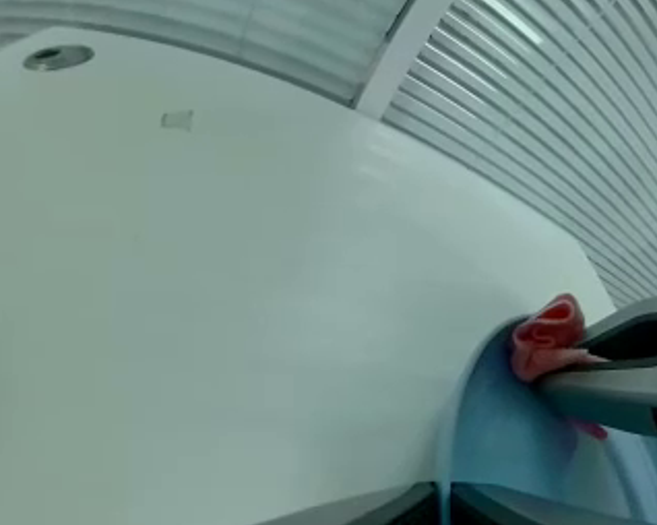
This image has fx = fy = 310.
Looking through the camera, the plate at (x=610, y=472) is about twelve centimetres away.
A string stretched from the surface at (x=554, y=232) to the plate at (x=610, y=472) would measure thirty-eight centimetres.
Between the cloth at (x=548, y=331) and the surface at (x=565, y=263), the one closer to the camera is the cloth at (x=548, y=331).
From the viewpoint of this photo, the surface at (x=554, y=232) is forty centimetres away.
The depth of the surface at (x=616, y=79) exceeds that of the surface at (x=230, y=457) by eighteen centimetres.
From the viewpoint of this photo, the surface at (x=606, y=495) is eleven centimetres away.
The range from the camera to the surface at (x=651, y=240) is forty-three centimetres.
